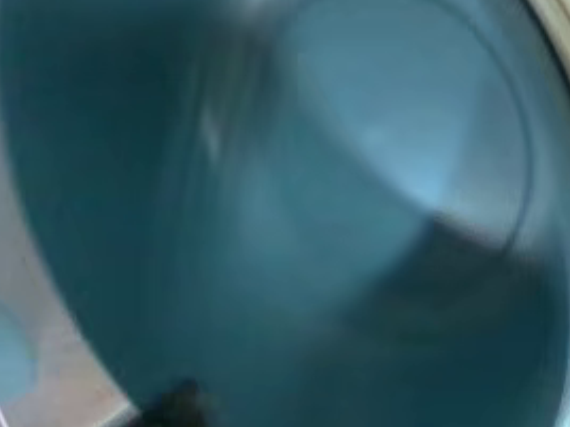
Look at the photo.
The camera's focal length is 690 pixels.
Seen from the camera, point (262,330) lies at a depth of 22.7 centimeters.
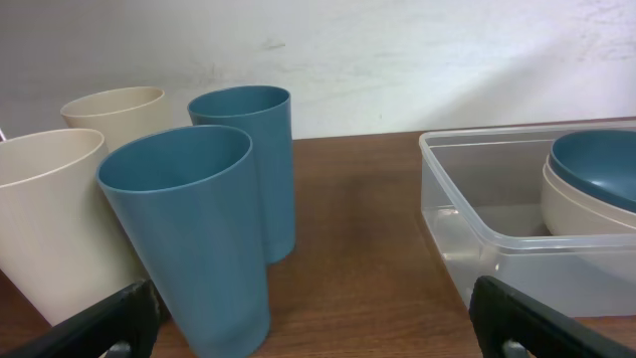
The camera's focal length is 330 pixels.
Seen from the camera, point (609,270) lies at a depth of 22.9 centimeters.
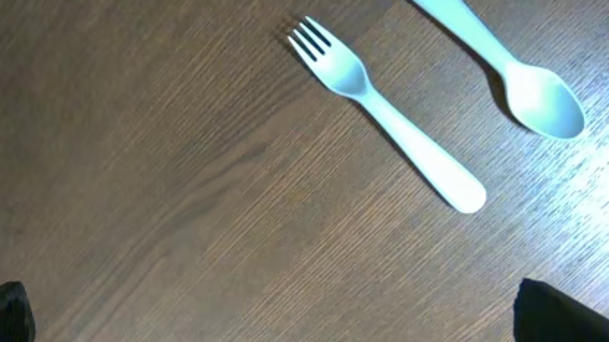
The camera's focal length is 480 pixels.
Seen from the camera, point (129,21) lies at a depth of 28.8 centimeters.
